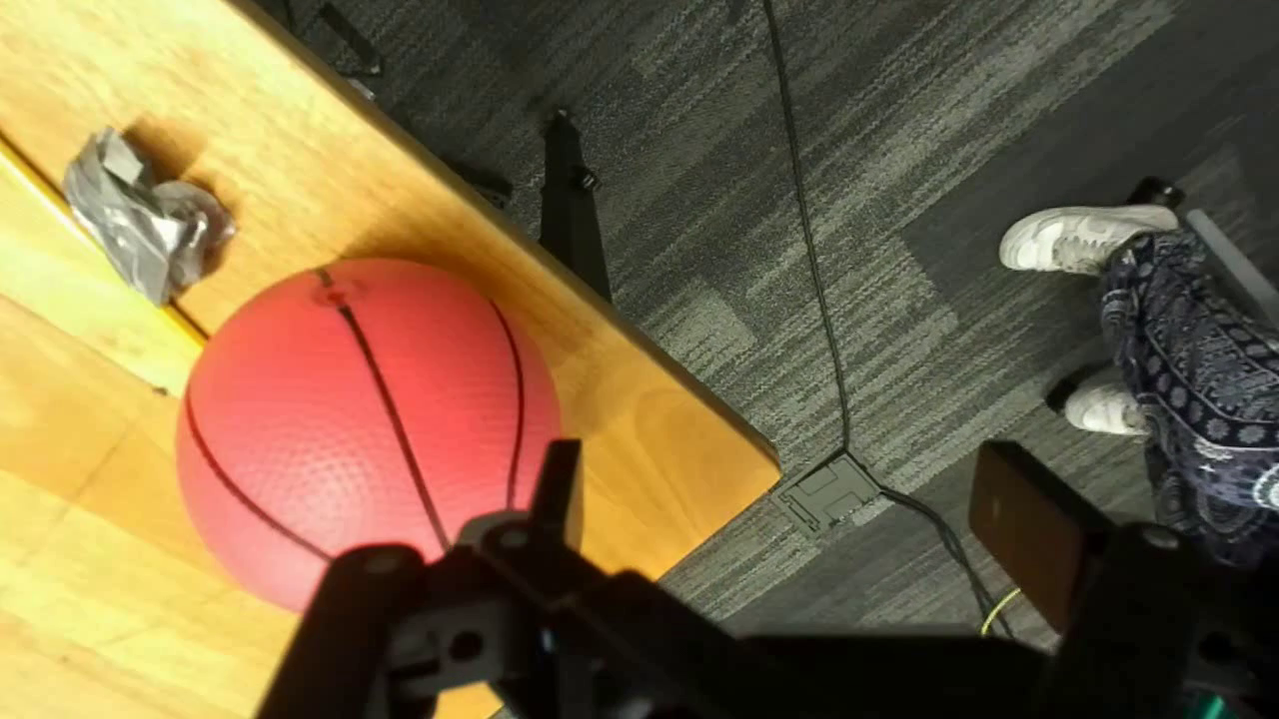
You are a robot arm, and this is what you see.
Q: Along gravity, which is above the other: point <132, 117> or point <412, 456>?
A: point <412, 456>
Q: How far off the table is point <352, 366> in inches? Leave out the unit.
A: 3.0
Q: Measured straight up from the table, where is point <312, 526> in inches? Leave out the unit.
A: 3.9
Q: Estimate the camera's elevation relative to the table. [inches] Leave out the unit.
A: 10.9
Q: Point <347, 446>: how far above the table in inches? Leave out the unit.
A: 3.6
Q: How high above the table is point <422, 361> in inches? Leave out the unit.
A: 2.8
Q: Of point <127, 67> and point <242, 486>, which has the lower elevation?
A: point <127, 67>
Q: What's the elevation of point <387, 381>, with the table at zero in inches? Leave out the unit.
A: 3.0
